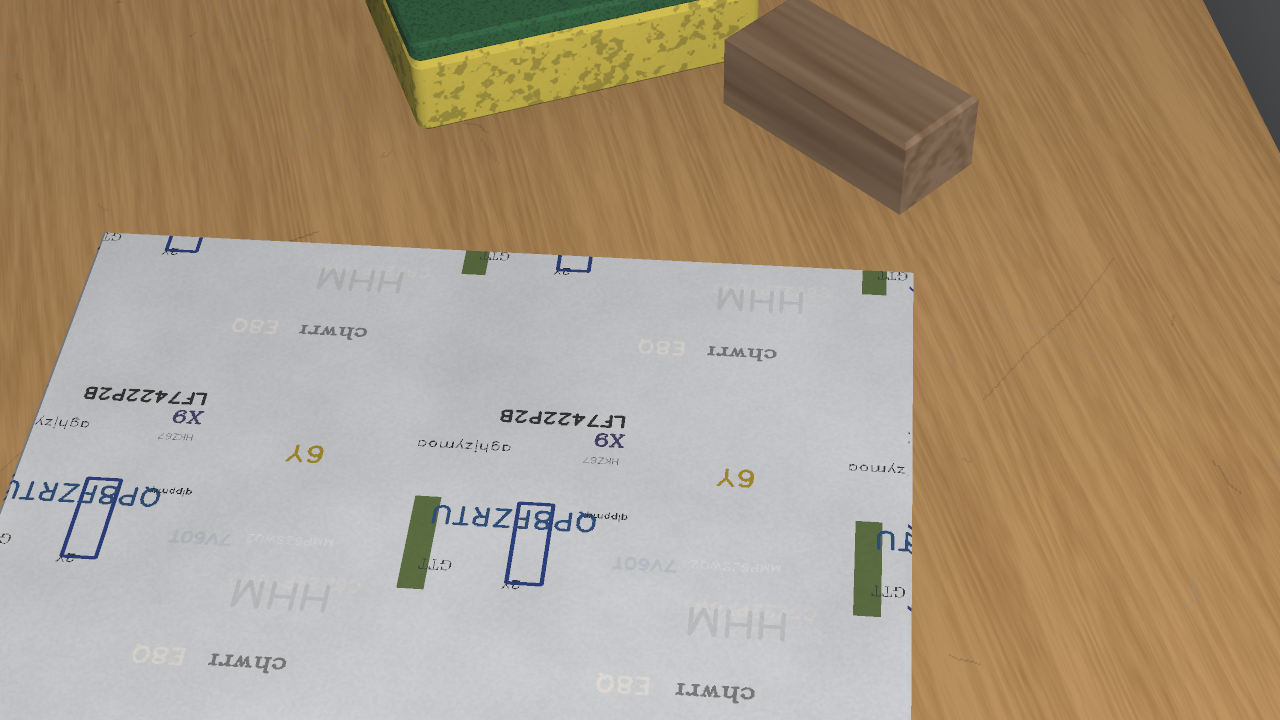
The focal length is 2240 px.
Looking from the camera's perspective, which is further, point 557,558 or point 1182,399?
point 1182,399

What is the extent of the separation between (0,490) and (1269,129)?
0.34 m

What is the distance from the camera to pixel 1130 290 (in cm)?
55.2

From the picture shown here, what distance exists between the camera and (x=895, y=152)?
1.833 feet

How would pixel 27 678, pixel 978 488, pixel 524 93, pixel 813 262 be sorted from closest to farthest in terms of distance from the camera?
pixel 27 678 < pixel 978 488 < pixel 813 262 < pixel 524 93

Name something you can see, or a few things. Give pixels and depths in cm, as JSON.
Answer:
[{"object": "block", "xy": [850, 103], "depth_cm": 56.6}]

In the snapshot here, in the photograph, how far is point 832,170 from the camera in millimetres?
582

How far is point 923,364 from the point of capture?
535mm

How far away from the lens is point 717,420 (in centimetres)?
43.4

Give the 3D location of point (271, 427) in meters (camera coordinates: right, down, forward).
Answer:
(-0.071, 0.013, 0.434)

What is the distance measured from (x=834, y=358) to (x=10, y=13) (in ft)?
1.00

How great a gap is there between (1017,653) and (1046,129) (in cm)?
17.4

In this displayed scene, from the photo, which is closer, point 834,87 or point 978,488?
point 978,488

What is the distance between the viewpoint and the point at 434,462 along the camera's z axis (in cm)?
42.7

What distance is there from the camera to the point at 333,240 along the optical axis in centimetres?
56.9

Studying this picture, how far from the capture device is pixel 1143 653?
475 millimetres

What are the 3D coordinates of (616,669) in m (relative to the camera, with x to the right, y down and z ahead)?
(-0.004, 0.054, 0.393)

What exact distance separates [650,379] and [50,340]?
7.04 inches
